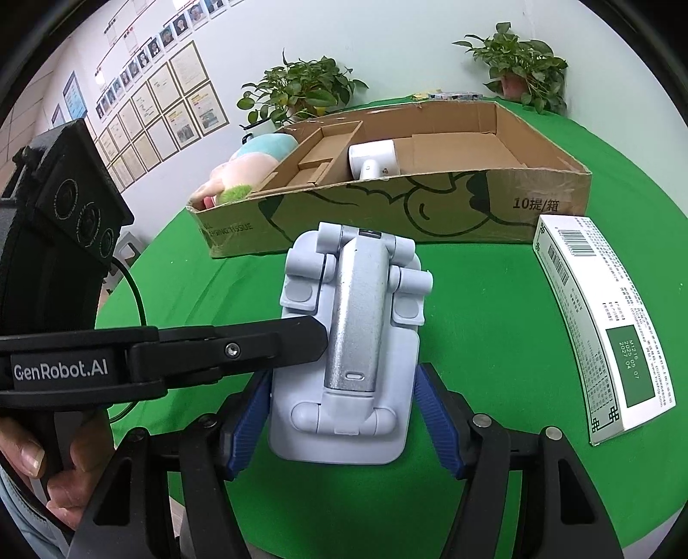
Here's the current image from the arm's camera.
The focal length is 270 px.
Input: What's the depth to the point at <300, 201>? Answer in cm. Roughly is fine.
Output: 22 cm.
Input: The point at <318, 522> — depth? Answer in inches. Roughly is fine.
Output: 4 in.
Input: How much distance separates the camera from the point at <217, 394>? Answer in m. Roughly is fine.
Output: 0.18 m.
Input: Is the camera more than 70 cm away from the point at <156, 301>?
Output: No.
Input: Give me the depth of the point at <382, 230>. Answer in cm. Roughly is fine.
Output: 23 cm.
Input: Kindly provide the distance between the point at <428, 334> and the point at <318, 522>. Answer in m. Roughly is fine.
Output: 0.14 m.
